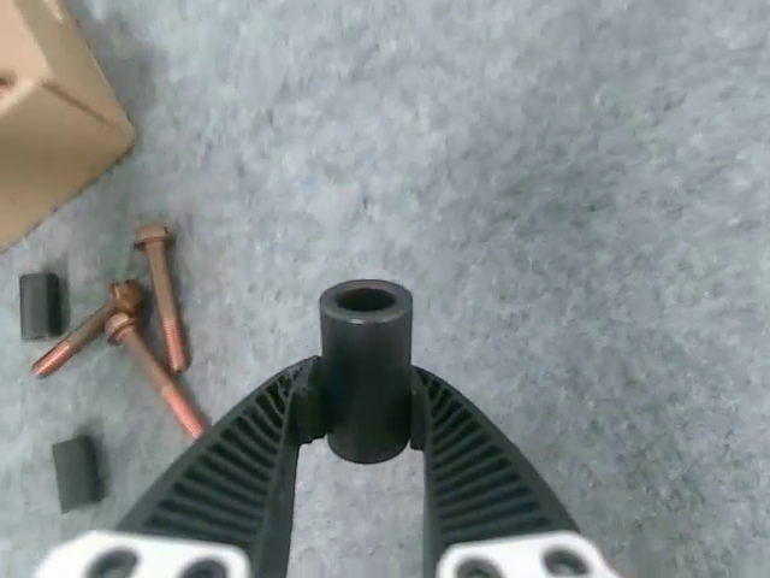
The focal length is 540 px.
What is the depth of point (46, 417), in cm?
28.8
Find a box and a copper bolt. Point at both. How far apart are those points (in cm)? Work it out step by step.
Box: at (65, 129), depth ≈ 26.2 cm
Copper bolt: at (126, 295), depth ≈ 27.2 cm
Offset in the image plane ≈ 8.4 cm
Depth offset = 27.2 − 26.2 = 1.0 cm
Total distance = √(offset in the image plane² + depth offset²) = √(8.4² + 1.0²) = 8.5 cm
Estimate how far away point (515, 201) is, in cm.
25.4
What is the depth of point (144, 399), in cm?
27.8
